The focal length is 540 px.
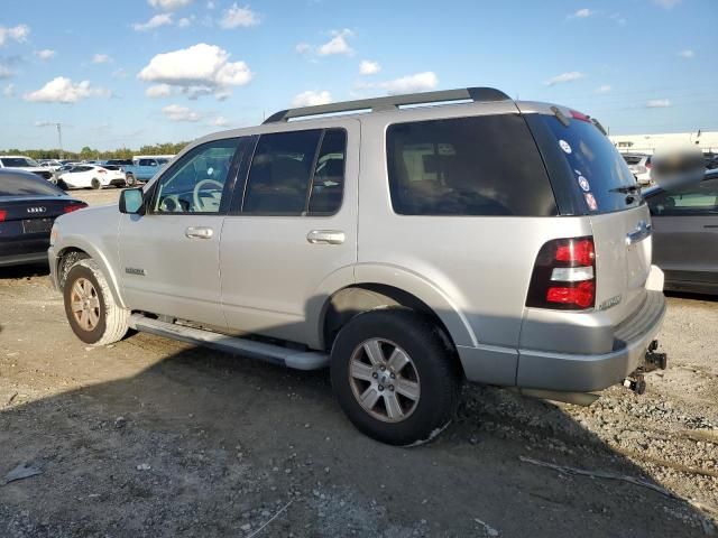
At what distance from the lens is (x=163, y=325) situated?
14.6 ft

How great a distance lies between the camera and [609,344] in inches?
105

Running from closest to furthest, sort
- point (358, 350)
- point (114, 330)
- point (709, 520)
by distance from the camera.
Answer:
point (709, 520) < point (358, 350) < point (114, 330)

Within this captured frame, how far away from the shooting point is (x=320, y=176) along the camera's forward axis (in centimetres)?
347

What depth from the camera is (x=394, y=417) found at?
3.16 metres

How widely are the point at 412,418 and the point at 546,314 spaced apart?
974 mm

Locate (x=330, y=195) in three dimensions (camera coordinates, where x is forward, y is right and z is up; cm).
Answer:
(340, -18, 46)

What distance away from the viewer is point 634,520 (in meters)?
2.55

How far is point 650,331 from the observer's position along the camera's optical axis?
9.87 ft

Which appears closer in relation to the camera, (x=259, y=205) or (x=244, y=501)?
(x=244, y=501)

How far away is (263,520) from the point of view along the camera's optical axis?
2.58 m

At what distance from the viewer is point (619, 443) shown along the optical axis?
3234 millimetres

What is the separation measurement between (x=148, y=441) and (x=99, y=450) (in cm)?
28

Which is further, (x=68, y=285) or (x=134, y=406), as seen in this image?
(x=68, y=285)

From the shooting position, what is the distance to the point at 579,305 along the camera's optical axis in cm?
263

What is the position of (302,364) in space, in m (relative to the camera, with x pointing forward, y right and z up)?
(3.48, -0.36, -0.61)

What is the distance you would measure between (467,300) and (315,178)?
1292 mm

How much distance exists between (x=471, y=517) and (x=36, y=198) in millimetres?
7412

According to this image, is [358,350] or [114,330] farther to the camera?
[114,330]

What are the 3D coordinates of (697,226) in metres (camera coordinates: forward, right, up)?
(5.96, 3.71, 0.46)

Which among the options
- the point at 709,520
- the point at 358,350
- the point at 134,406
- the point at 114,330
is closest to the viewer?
the point at 709,520

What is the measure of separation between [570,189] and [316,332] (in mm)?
1744

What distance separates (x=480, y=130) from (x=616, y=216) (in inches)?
33.4
